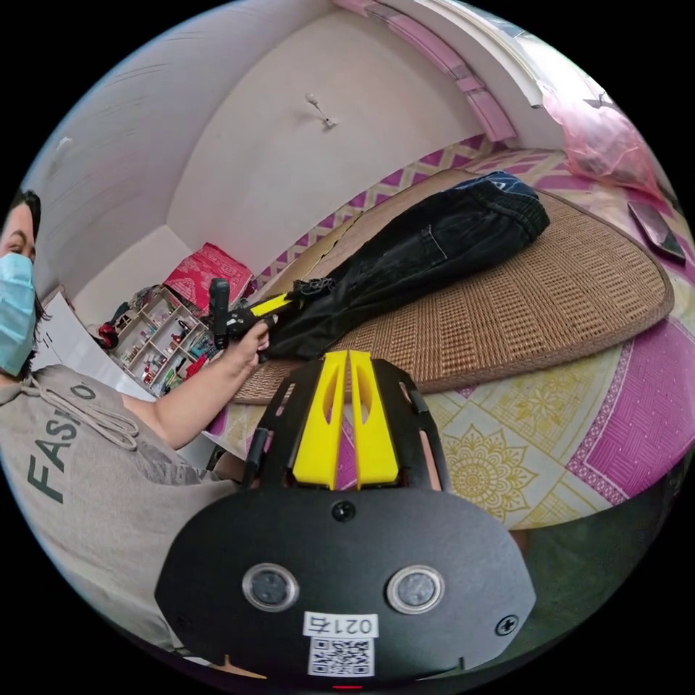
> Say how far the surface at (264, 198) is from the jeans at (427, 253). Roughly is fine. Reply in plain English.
That's roughly 245 cm.
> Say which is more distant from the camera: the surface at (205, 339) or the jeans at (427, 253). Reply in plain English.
That's the surface at (205, 339).
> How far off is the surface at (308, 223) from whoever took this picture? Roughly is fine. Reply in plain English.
It's about 199 cm away.
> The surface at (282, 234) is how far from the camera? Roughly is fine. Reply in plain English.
Roughly 215 cm from the viewpoint.
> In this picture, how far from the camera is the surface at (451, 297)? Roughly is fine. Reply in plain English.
Somewhere near 25 cm.
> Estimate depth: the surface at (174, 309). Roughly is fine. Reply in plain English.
Around 223 cm.
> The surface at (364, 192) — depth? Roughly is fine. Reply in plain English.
Roughly 160 cm from the viewpoint.
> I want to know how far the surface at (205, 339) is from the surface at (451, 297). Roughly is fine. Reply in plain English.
Around 308 cm, point to point.
